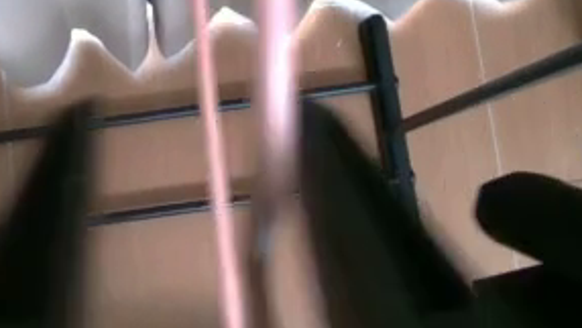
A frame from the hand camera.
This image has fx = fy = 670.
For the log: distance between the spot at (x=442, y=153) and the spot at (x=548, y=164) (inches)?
7.1
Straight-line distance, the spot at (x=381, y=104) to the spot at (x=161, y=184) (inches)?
15.4
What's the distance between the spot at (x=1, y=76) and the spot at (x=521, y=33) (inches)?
35.5
